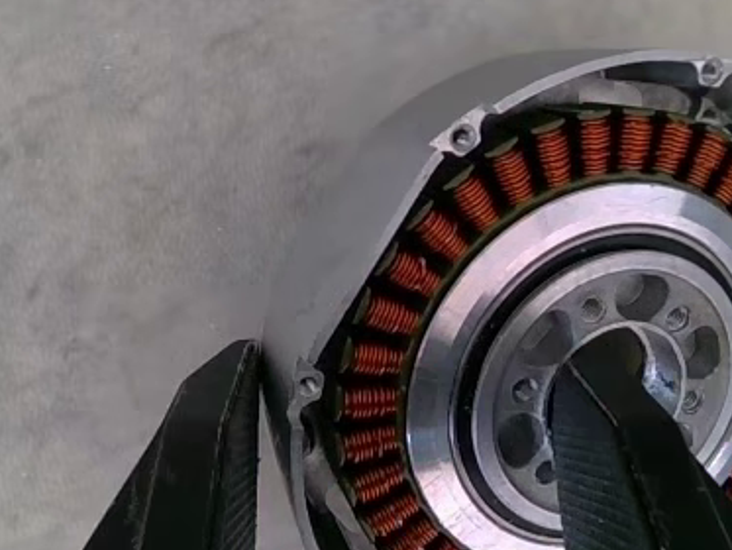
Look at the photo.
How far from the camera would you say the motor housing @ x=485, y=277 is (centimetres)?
9.3

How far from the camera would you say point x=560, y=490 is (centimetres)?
9.5

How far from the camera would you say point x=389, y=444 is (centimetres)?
9.7

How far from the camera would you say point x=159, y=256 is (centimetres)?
11.5

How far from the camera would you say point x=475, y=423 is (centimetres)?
9.8

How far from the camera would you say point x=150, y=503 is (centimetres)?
6.8

